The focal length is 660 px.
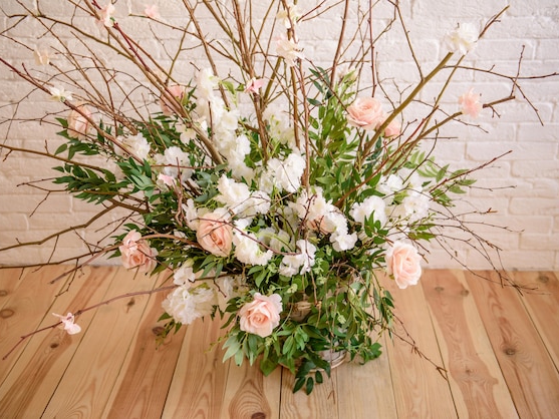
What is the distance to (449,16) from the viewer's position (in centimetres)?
182

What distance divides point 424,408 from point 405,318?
0.38 m

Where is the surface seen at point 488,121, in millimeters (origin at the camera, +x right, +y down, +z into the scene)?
(606, -255, 1931)

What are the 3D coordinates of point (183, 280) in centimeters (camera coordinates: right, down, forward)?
(-19, 14, 134)

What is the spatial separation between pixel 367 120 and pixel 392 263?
0.87 feet

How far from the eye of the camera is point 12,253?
7.15 feet

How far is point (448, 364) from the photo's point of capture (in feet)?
5.37

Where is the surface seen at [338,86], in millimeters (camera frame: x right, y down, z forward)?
(121, -252, 1364)

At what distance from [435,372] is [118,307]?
0.90 m

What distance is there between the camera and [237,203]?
1.24m

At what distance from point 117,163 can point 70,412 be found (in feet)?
1.95

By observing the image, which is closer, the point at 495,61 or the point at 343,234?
the point at 343,234

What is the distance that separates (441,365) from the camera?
1637 millimetres

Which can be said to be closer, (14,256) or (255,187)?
(255,187)

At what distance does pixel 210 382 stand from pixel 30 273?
2.81 feet

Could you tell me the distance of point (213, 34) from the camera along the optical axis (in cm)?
184

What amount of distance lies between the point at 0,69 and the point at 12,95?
8cm

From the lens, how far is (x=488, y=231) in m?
2.07

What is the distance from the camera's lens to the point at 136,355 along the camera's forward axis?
1.69 meters

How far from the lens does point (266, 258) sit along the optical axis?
1.25 meters

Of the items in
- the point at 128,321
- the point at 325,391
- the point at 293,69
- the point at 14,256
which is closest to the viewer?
the point at 293,69

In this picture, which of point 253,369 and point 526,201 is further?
point 526,201

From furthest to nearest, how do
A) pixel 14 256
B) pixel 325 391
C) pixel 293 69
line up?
1. pixel 14 256
2. pixel 325 391
3. pixel 293 69
